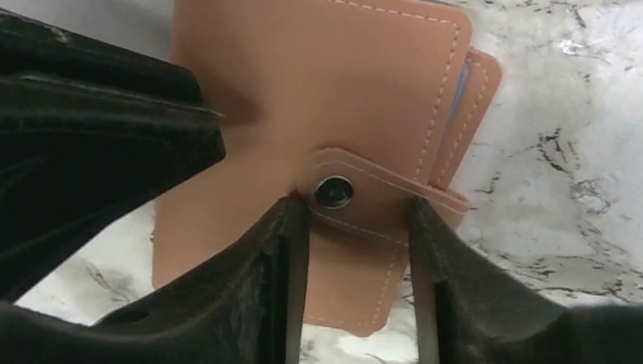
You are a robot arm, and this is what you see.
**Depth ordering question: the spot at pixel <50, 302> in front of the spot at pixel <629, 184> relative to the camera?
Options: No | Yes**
No

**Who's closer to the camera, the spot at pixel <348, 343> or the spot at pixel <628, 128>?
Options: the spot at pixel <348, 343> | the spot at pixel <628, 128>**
the spot at pixel <628, 128>

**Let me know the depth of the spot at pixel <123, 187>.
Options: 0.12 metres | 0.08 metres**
0.12 metres

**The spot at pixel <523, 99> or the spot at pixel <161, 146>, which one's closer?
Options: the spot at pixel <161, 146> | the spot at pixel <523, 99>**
the spot at pixel <161, 146>

